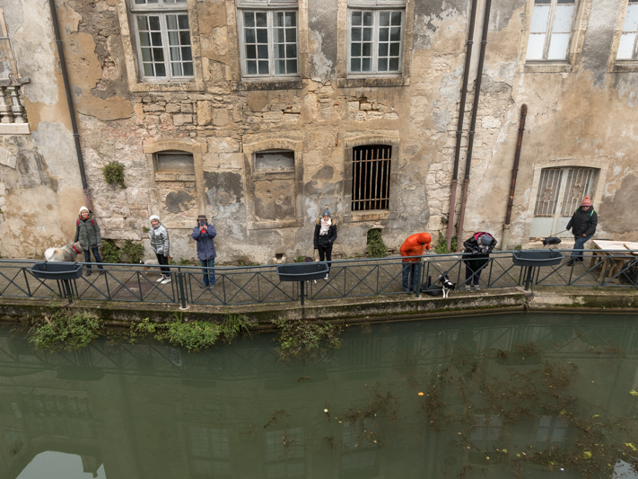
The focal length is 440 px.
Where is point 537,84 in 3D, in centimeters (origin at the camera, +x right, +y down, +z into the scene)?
(430, -306, 882)

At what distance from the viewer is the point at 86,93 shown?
8229 mm

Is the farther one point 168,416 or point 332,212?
point 332,212

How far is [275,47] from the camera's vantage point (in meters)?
8.40

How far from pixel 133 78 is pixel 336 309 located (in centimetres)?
561

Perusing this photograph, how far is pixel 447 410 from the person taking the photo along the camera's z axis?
5.75 metres

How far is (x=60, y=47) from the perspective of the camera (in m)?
7.89

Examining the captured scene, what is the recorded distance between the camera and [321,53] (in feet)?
27.0

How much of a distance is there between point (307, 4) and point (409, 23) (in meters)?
1.93

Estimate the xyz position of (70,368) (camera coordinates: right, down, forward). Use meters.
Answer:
(-3.83, 1.98, 6.75)

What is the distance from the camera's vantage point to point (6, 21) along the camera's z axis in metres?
7.84

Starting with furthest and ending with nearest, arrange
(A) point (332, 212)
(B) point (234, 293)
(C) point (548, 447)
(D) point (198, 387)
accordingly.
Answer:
(A) point (332, 212), (B) point (234, 293), (D) point (198, 387), (C) point (548, 447)

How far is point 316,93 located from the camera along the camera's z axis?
27.9 ft

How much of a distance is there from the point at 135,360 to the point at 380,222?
5436 mm

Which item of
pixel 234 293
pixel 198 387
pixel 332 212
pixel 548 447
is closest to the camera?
pixel 548 447

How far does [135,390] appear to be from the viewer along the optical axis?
6379 millimetres

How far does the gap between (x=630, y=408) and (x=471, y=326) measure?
2415 millimetres

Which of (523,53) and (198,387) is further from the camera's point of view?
(523,53)

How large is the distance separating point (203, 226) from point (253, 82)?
2872mm

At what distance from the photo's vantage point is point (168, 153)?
28.8 feet

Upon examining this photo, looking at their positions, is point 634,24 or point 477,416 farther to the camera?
point 634,24

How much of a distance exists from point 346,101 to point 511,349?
17.4 feet

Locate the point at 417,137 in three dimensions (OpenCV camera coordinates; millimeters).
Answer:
(1994, -2070, 9002)
